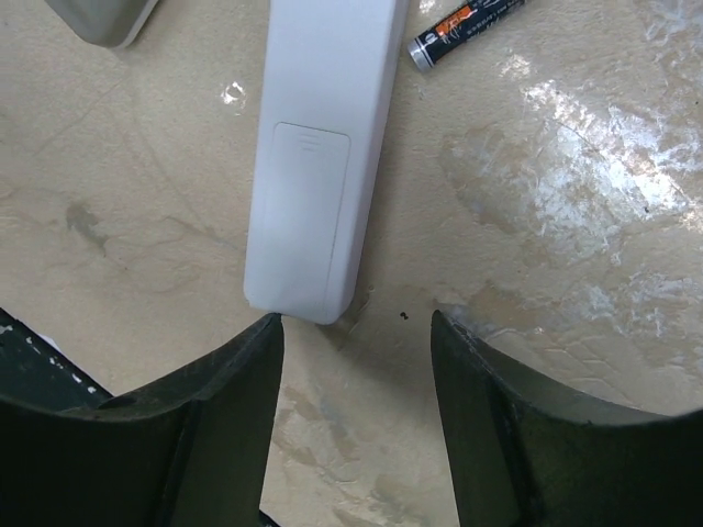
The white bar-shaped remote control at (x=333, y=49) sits 3 in from the gripper's fingertips.
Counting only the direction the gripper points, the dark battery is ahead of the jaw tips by 2 in.
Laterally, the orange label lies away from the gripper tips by 1 in to the right.
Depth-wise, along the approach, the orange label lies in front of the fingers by 2 in.
